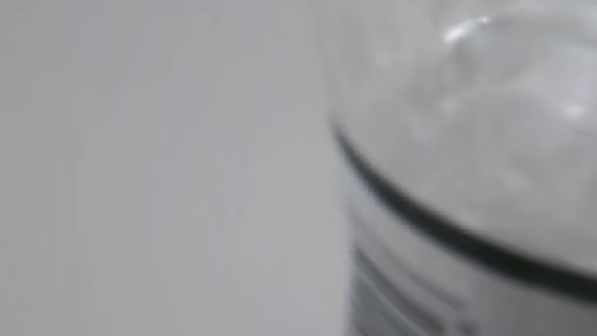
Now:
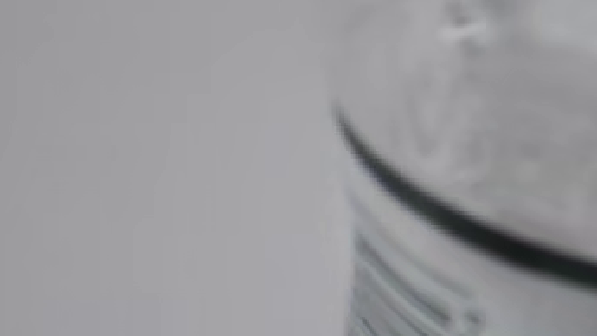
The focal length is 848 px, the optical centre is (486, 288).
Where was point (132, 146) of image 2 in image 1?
[93, 25]
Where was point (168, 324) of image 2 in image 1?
[68, 221]
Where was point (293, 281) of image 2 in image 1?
[213, 219]
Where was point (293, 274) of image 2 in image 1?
[216, 212]
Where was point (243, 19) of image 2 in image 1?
out of view
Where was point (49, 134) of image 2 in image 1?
out of view
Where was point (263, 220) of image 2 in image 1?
[204, 148]
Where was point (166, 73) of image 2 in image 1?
out of view
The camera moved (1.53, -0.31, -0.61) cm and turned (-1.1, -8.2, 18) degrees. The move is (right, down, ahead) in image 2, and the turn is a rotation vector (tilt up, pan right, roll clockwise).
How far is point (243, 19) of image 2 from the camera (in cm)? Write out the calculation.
In image 1: out of view, so can't triangulate
Depth by eye ~ 30.8 cm
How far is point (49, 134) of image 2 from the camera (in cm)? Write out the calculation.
In image 1: out of view, so can't triangulate
Depth by eye ~ 26.7 cm
